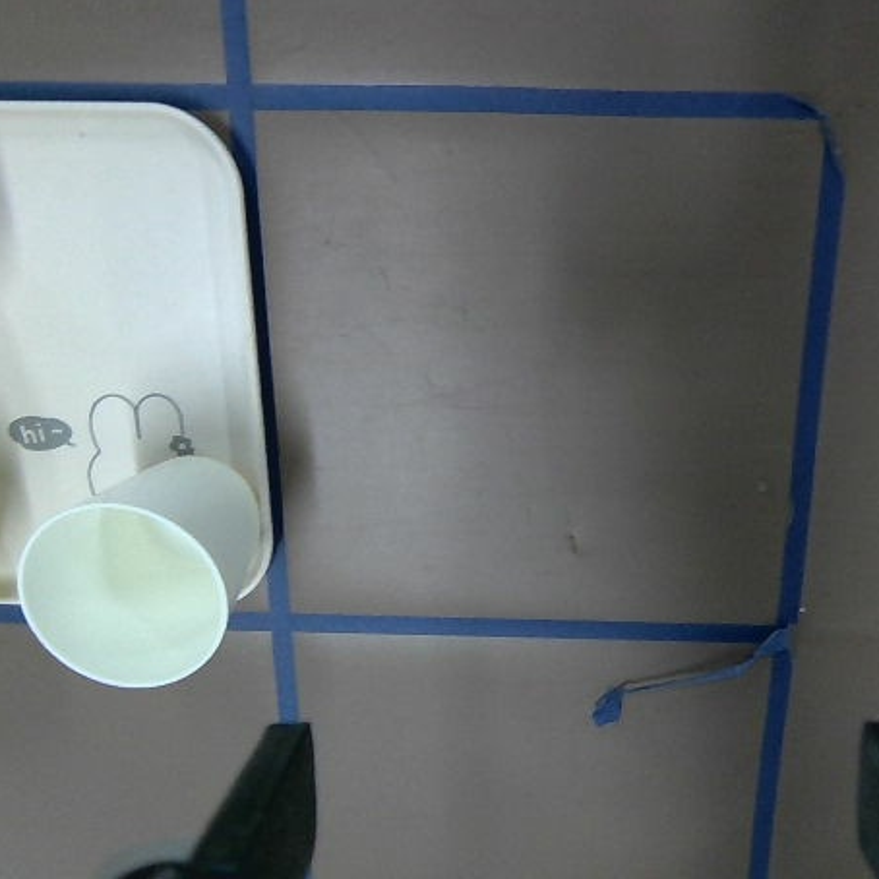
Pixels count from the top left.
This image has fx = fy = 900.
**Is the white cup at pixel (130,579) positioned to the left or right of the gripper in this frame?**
left

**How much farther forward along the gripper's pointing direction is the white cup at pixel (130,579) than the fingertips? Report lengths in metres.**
around 0.225 m

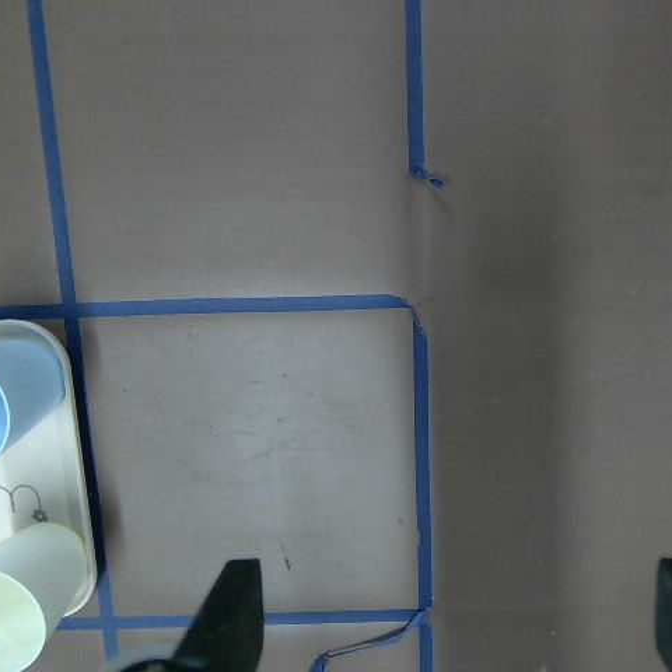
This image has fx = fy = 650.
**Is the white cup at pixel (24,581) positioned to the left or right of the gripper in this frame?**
left

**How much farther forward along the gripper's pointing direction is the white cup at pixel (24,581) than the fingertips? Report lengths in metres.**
around 0.223 m

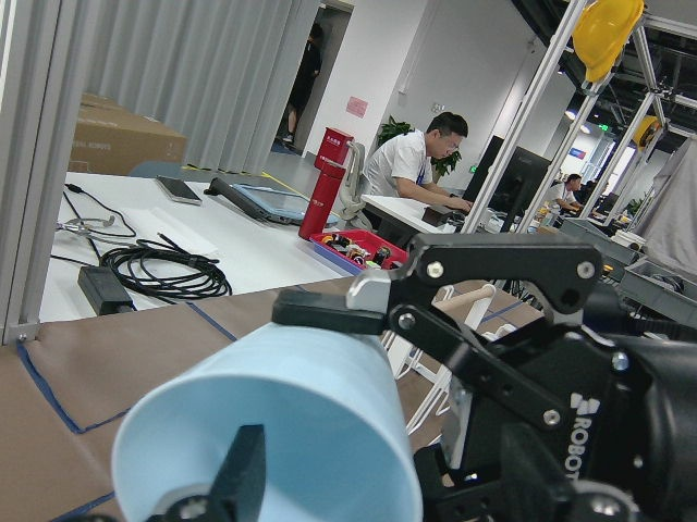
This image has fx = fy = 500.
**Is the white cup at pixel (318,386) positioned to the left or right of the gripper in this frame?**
left

